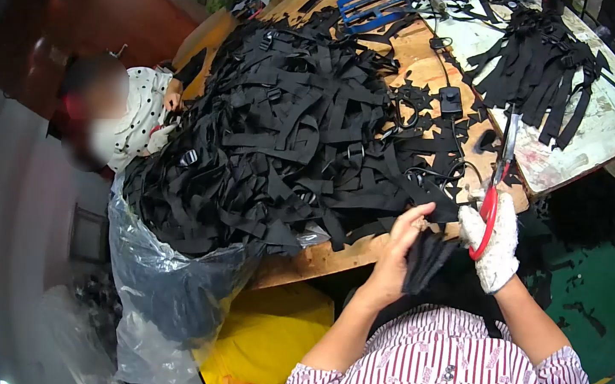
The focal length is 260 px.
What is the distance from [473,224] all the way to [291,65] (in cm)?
51.0

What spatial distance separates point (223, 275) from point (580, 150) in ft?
2.583

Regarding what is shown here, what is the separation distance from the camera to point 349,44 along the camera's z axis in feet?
1.824

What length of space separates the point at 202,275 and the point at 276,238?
17.9 cm

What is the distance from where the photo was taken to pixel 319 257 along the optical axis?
1.853ft

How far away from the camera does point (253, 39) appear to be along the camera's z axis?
65.4cm

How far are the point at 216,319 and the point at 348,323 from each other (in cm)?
37.4

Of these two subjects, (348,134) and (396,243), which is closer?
(396,243)

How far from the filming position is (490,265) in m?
0.267

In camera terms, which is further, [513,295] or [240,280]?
[240,280]

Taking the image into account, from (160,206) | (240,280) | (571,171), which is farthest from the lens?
(240,280)

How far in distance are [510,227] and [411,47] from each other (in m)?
0.554

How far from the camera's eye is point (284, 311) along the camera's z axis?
96.5 cm

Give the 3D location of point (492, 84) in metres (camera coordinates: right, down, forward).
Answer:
(0.392, -0.239, 0.434)

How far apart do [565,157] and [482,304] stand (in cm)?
33.5

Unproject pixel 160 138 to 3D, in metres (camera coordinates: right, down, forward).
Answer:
(-0.614, -0.212, 0.948)

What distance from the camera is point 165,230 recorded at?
504 mm

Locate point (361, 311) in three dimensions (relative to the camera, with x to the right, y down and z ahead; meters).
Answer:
(0.071, 0.168, 0.337)

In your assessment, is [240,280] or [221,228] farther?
[240,280]

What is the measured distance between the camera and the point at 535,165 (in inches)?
14.12

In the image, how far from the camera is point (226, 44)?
113.5 cm

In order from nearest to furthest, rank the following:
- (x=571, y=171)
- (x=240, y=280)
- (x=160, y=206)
1. (x=571, y=171)
2. (x=160, y=206)
3. (x=240, y=280)

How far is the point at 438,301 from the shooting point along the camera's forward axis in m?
0.441
